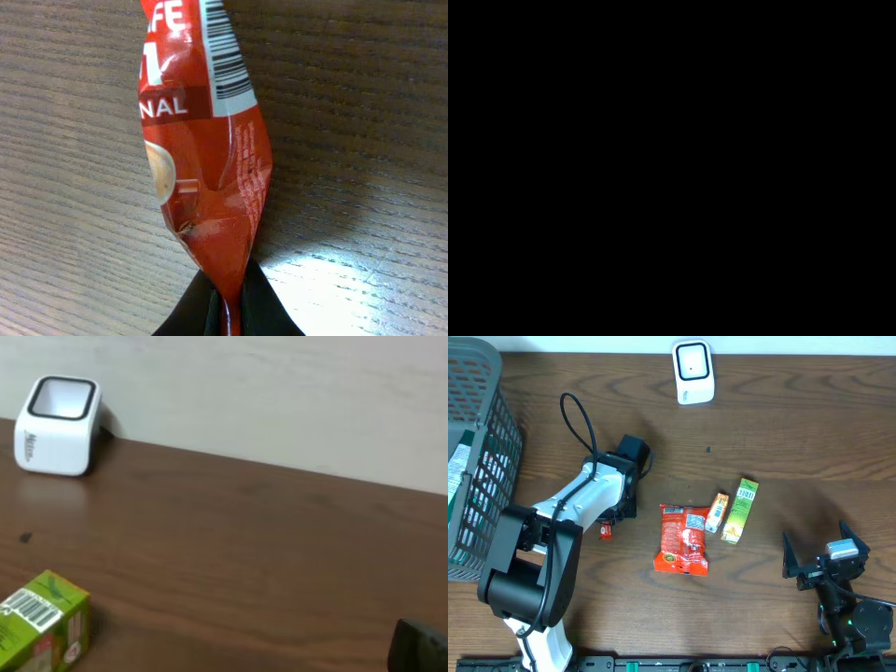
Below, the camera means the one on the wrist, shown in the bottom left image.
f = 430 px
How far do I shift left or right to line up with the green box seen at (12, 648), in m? left 0.077
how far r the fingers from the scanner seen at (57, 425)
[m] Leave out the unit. 0.417
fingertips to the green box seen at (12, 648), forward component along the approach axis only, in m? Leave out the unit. 0.097
